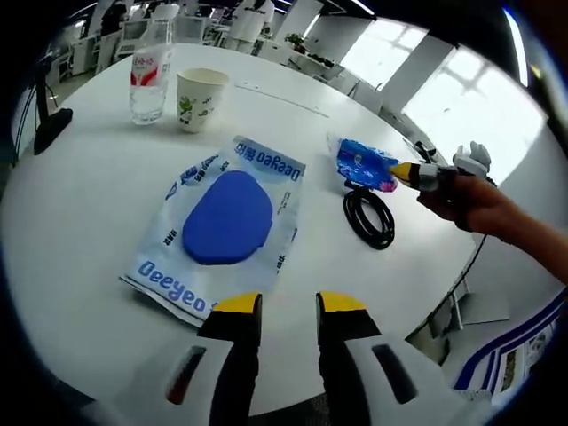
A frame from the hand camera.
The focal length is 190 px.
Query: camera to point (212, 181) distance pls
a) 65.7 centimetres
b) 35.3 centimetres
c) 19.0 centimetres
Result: c) 19.0 centimetres
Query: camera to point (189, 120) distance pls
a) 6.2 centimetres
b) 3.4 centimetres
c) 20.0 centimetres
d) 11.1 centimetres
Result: c) 20.0 centimetres
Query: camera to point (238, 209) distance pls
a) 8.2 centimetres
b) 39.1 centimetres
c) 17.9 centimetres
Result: c) 17.9 centimetres
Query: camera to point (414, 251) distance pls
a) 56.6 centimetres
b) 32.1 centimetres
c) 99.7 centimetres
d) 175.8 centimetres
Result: b) 32.1 centimetres
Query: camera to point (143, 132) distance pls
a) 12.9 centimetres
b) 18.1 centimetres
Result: b) 18.1 centimetres
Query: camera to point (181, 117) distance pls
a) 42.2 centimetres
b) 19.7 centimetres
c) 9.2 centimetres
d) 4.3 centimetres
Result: b) 19.7 centimetres
